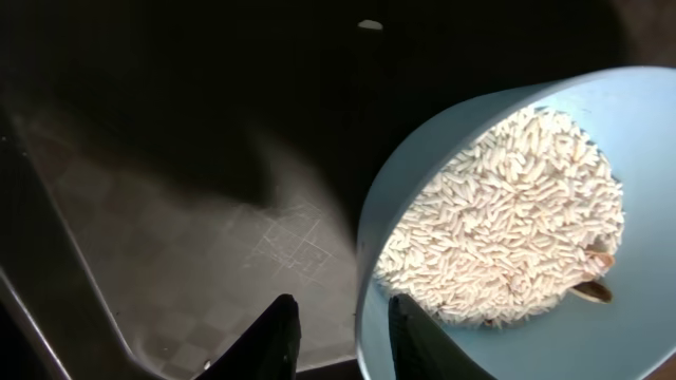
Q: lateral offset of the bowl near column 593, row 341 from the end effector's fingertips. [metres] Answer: right: 0.095 metres
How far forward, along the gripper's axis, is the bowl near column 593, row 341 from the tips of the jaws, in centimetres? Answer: 1.8 centimetres
